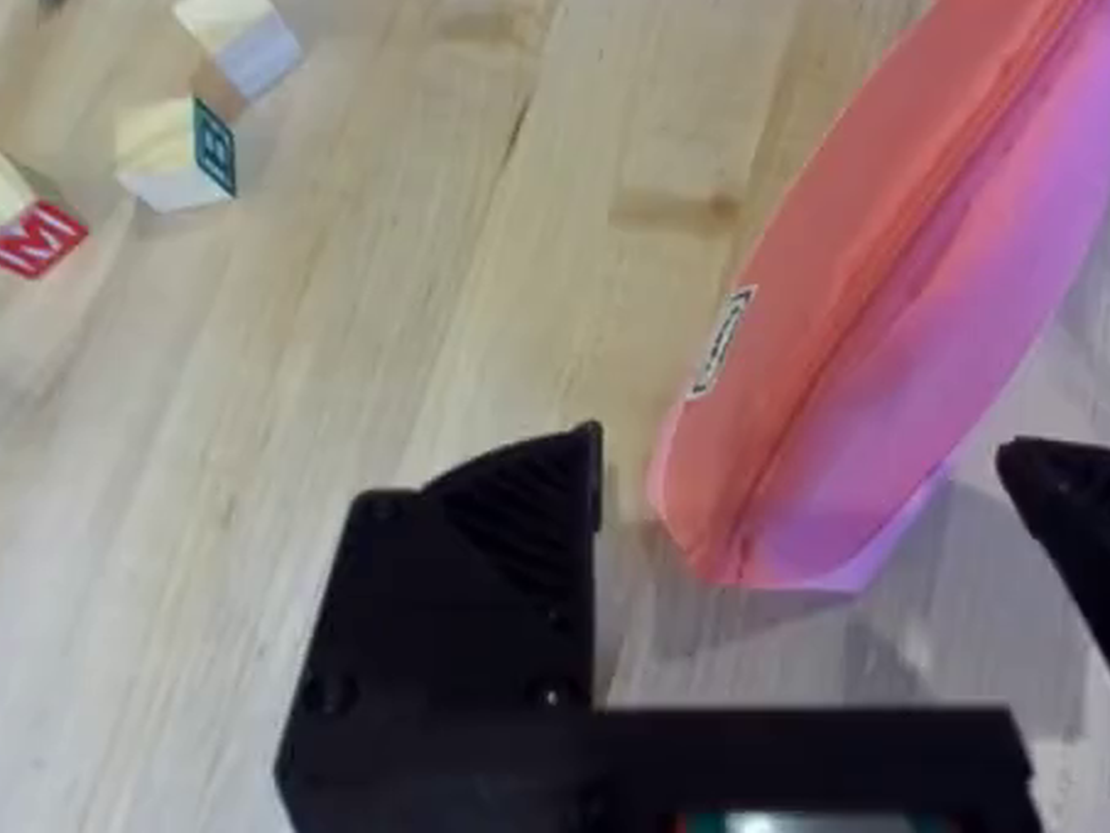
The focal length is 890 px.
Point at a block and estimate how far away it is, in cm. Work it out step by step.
Pixel: (229, 15)
Opposite edges: (210, 56), (274, 5)
Span in the image = sqrt((274 - 210)^2 + (56 - 5)^2) = 82 px
Real span ≈ 3.0 cm
Depth = focal length * real span / span in the image = 890 * 3.0 / 82 = 32.6 cm
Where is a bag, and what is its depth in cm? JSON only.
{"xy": [905, 280], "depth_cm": 21.6}
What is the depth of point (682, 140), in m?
0.334
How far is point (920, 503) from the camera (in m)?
0.285
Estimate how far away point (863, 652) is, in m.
0.282
